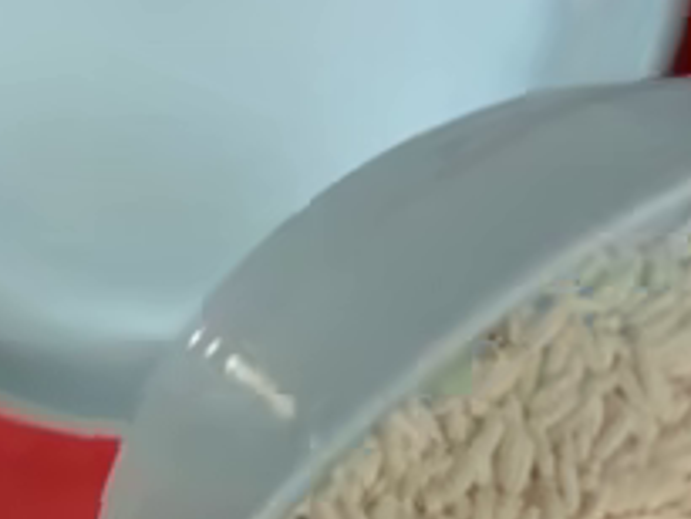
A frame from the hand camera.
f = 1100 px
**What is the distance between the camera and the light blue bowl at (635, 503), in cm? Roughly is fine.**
Approximately 13 cm

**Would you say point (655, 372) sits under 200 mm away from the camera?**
Yes

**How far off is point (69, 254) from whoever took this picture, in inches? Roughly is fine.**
Approximately 9 in

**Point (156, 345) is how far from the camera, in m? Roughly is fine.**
Approximately 0.22 m

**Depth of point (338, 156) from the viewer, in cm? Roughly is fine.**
Approximately 22 cm

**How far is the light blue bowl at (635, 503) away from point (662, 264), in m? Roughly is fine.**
Approximately 0.03 m

